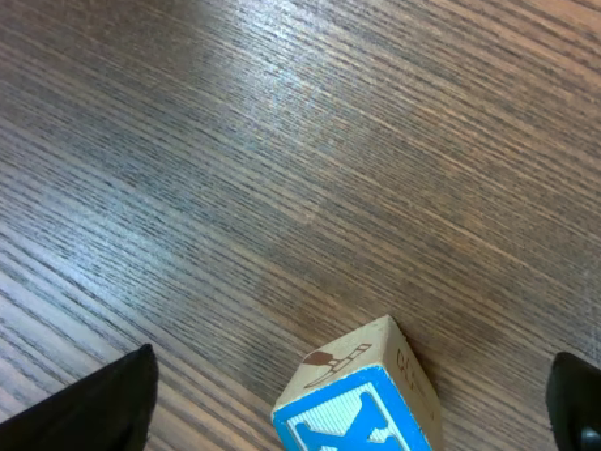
Where is the cream picture cube at pixel (358, 405) relative to my fingertips, in my own frame?
=> 0.2 centimetres to the right, 0.2 centimetres down and 0.7 centimetres back, gripper frame.
